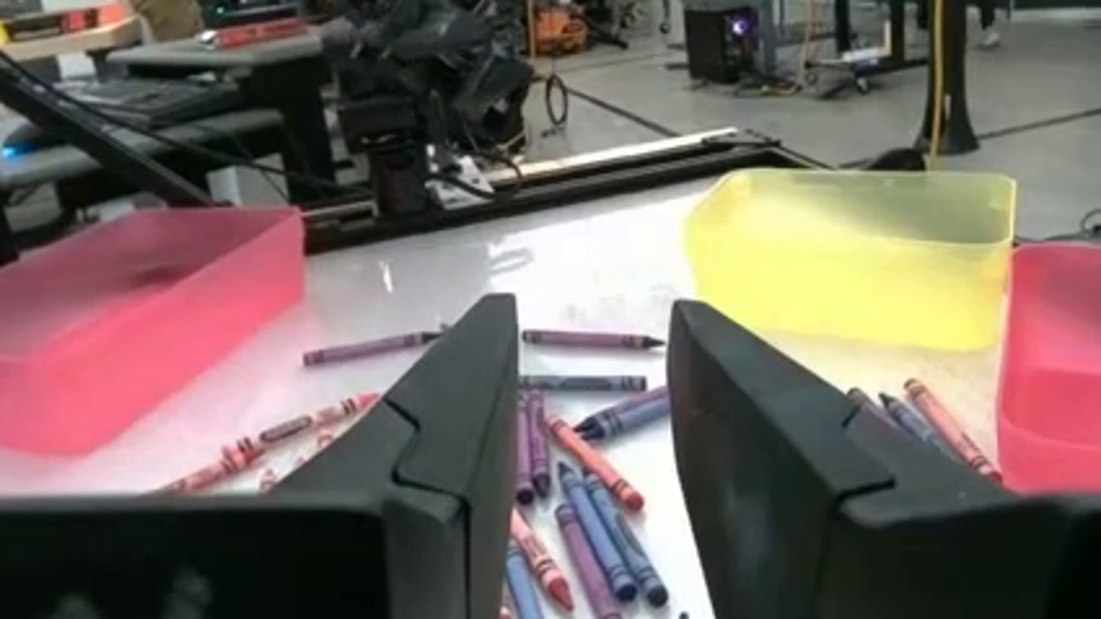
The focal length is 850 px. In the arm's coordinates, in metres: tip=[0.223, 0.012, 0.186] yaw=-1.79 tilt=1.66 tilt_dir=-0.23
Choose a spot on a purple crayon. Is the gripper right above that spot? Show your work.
Purple crayon: pixel (599, 599)
Where the gripper would land: below the picture
Offset right in the picture ≈ -0.006 m
Offset up in the picture ≈ 0.173 m
Picture right, in the arm's axes = (cos(yaw), sin(yaw)) = (cos(-1.79), sin(-1.79)) = (-0.217, -0.976)
Picture up, in the arm's axes = (-sin(yaw), cos(yaw)) = (0.976, -0.217)
Move = offset right · picture right + offset up · picture up = -0.006 · (-0.217, -0.976) + 0.173 · (0.976, -0.217) = (0.170, -0.032) m
Goal = tip + move = (0.223, 0.012) + (0.170, -0.032) = (0.393, -0.020) m
Length of the move = √(0.170² + (-0.032)²) = 0.173 m
Lined up (within 0.02 m)? 0.173 ≥ 0.02, so no
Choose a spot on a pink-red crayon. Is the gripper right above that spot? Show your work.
Pink-red crayon: pixel (594, 462)
Where the gripper would land: below the picture
Offset right in the picture ≈ 0.001 m
Offset up in the picture ≈ 0.256 m
Picture right, in the arm's axes = (cos(yaw), sin(yaw)) = (cos(-1.79), sin(-1.79)) = (-0.217, -0.976)
Picture up, in the arm's axes = (-sin(yaw), cos(yaw)) = (0.976, -0.217)
Move = offset right · picture right + offset up · picture up = 0.001 · (-0.217, -0.976) + 0.256 · (0.976, -0.217) = (0.250, -0.057) m
Goal = tip + move = (0.223, 0.012) + (0.250, -0.057) = (0.473, -0.045) m
Length of the move = √(0.250² + (-0.057)²) = 0.256 m
Lined up (within 0.02 m)? 0.256 ≥ 0.02, so no
